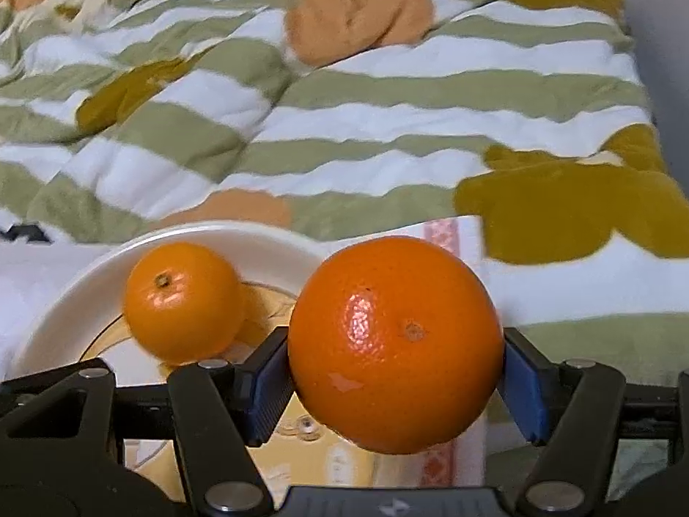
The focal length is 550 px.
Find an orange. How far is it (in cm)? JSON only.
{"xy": [394, 334], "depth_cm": 11.3}
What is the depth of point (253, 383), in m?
0.10
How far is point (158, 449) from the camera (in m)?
0.22
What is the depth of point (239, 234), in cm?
26.5
